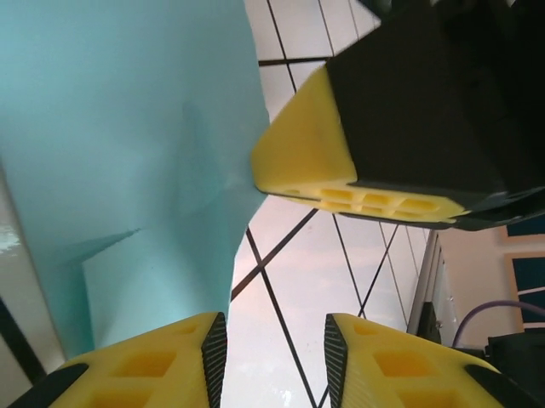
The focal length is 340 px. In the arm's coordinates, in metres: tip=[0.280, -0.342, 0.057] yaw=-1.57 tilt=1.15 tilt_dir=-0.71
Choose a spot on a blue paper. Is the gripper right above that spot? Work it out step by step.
Blue paper: pixel (133, 114)
Spot straight below the gripper: (160, 323)
Offset right in the picture ~ -0.023 m
Offset up in the picture ~ 0.074 m
Picture right, in the arm's axes = (cos(yaw), sin(yaw)) = (cos(-1.57), sin(-1.57)) = (0.001, -1.000)
Picture up, in the arm's axes = (-sin(yaw), cos(yaw)) = (1.000, 0.001)
Move = offset right * picture right + offset up * picture up = -0.023 * (0.001, -1.000) + 0.074 * (1.000, 0.001) = (0.074, 0.023) m
Target = tip + move = (0.280, -0.342) + (0.074, 0.023) = (0.354, -0.319) m
Distance to move = sqrt(0.074**2 + 0.023**2) = 0.077 m
Lined up (within 0.02 m)? 0.077 >= 0.02, so no
